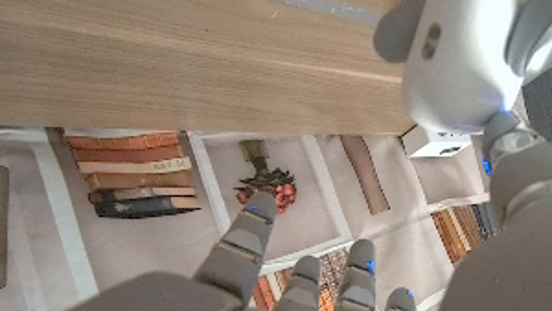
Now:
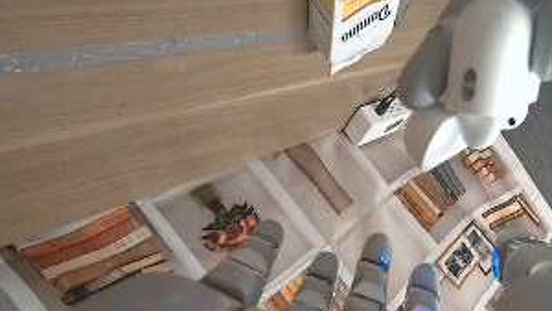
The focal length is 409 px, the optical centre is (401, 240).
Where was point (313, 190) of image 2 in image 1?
[355, 183]
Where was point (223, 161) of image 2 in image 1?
[280, 123]
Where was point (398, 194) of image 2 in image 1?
[434, 217]
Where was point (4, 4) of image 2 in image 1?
out of view
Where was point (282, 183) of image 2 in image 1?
[328, 165]
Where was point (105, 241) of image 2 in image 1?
[146, 158]
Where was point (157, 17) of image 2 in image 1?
out of view
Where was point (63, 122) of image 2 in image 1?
[147, 26]
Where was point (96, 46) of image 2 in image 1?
out of view
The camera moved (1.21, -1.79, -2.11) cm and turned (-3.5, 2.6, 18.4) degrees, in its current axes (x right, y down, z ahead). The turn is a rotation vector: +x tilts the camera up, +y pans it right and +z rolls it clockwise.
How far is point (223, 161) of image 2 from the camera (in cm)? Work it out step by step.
In image 1: (280, 123)
Lens distortion: small, but non-square pixels can throw off triangulation
Estimated depth: about 63.5 cm
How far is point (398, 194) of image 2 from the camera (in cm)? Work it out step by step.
In image 1: (434, 217)
Lens distortion: small
Without the rotation = (434, 217) rotated by (3.5, -2.6, -18.4) degrees = (403, 186)
Shift in y = 186 - 194 = -8 px, too small to triangulate
Estimated depth: about 86.3 cm
